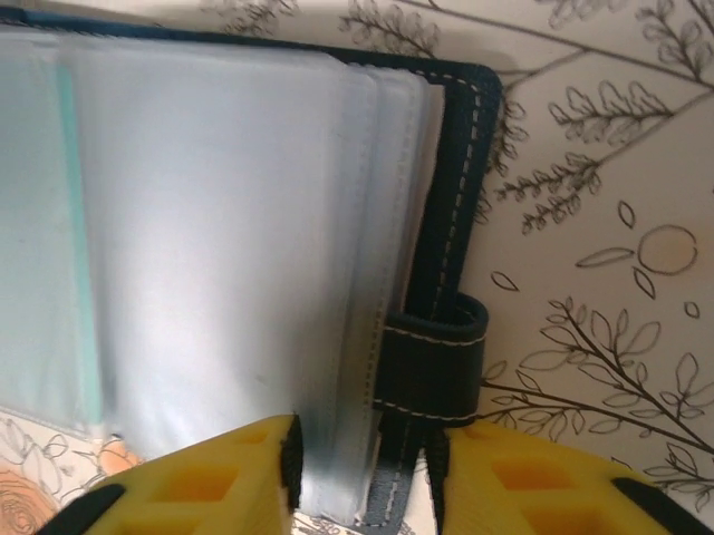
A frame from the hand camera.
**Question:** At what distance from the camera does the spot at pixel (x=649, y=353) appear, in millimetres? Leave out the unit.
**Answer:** 80

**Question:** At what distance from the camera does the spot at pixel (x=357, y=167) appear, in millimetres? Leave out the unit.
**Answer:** 75

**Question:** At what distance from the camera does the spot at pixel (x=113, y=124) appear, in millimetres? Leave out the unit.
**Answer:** 88

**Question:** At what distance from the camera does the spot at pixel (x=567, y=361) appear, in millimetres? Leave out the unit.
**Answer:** 84

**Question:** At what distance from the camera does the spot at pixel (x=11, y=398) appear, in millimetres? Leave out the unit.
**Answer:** 122

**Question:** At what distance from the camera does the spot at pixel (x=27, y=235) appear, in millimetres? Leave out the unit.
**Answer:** 102

